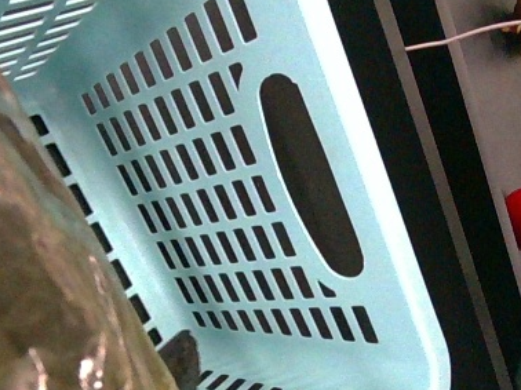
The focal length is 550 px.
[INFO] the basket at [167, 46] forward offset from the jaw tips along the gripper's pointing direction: 20.7 centimetres
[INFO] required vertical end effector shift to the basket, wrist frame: up 1.8 centimetres
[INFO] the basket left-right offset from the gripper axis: left 7.7 centimetres
